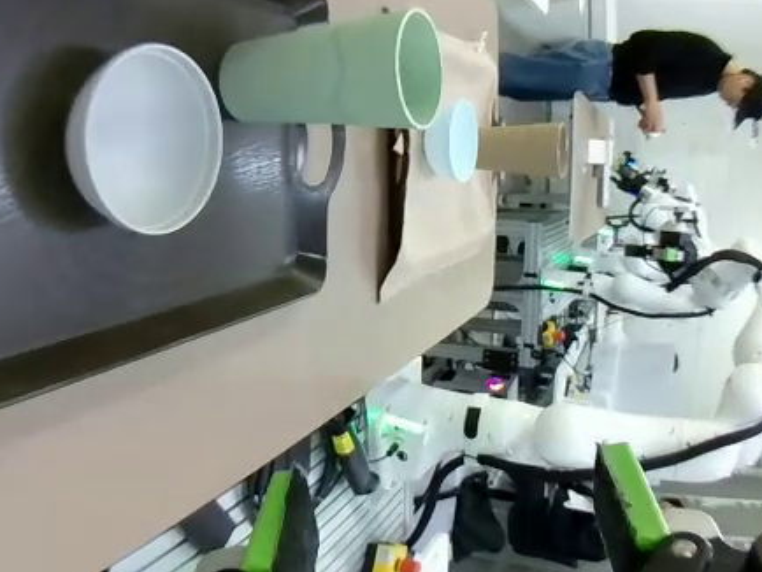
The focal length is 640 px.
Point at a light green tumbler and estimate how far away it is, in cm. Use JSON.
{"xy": [364, 72], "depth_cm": 45.4}
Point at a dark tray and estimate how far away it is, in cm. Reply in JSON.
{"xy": [48, 295], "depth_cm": 37.4}
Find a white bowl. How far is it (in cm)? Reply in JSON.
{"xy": [146, 121], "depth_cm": 41.3}
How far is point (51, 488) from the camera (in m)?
0.387
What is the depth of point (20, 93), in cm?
33.3
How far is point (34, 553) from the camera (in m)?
0.363
